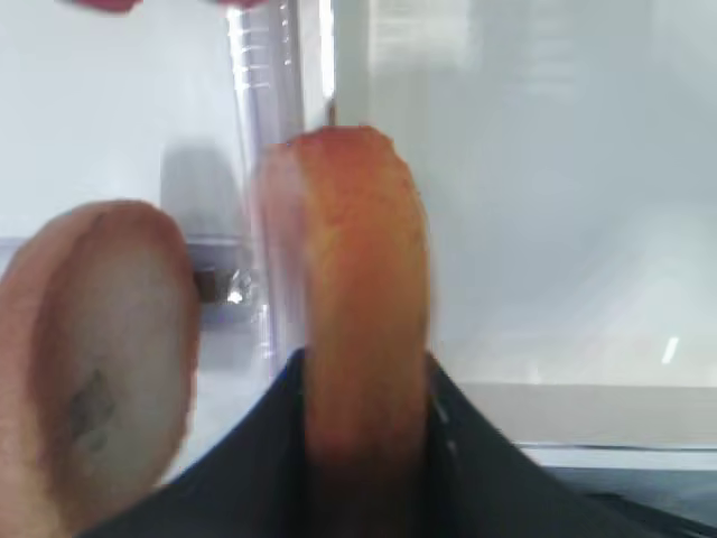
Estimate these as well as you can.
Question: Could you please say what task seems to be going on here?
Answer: A gripper seems to be picking up or placing an orange-red item over pale trays or containers.

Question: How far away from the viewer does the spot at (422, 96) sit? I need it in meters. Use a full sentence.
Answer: In camera coordinates, the spot at (422, 96) has a depth of 0.172 m.

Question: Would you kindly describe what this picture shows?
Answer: It shows a close, blurry view of a long orange-red item above a dark gripper, with a tan, rounded object on the left and pale, glossy trays or containers behind them.

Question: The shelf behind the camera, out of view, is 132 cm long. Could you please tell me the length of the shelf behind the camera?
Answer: It is 132 cm.

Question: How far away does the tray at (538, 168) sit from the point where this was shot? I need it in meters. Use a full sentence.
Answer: By my estimate, the tray at (538, 168) is 0.179 m from the camera.

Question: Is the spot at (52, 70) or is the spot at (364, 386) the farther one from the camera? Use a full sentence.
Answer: Of the spot at (52, 70) and the spot at (364, 386), the more remote from the camera is the spot at (52, 70).

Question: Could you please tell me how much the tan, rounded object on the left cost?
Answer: I'm sorry, but the photo doesn't show what it cost, so I can't tell.

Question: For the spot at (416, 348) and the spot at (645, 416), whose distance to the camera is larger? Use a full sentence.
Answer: Of the two, the spot at (416, 348) and the spot at (645, 416), the farther is the spot at (645, 416).

